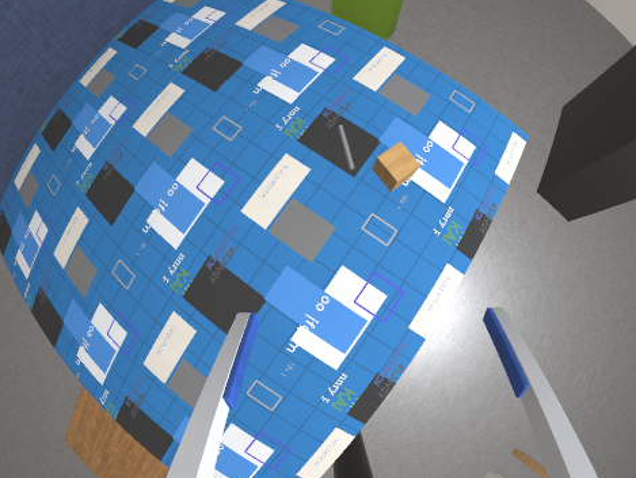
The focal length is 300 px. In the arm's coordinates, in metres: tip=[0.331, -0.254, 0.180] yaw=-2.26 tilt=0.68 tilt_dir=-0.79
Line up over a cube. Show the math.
Cube: at (395, 166)
Going straight down, the gripper lands at: (339, 296)
Gap right in the image ≈ 0.070 m
Gap up in the image ≈ 0.162 m
Image right, in the arm's axes = (cos(yaw), sin(yaw)) = (cos(-2.26), sin(-2.26)) = (-0.636, -0.772)
Image up, in the arm's axes = (-sin(yaw), cos(yaw)) = (0.772, -0.636)
Move = gap right · image right + gap up · image up = 0.070 · (-0.636, -0.772) + 0.162 · (0.772, -0.636) = (0.081, -0.157) m
Goal = tip + move = (0.331, -0.254) + (0.081, -0.157) = (0.412, -0.411) m
Length of the move = √(0.081² + (-0.157)²) = 0.177 m
Lined up before moving (within 0.02 m)? 0.177 ≥ 0.02, so no
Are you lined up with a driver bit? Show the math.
Driver bit: at (346, 147)
Going straight down, the gripper lands at: (339, 296)
Gap right in the image ≈ 0.010 m
Gap up in the image ≈ 0.204 m
Image right, in the arm's axes = (cos(yaw), sin(yaw)) = (cos(-2.26), sin(-2.26)) = (-0.636, -0.772)
Image up, in the arm's axes = (-sin(yaw), cos(yaw)) = (0.772, -0.636)
Move = gap right · image right + gap up · image up = 0.010 · (-0.636, -0.772) + 0.204 · (0.772, -0.636) = (0.151, -0.137) m
Goal = tip + move = (0.331, -0.254) + (0.151, -0.137) = (0.482, -0.391) m
Length of the move = √(0.151² + (-0.137)²) = 0.204 m
Lined up (within 0.02 m)? 0.204 ≥ 0.02, so no
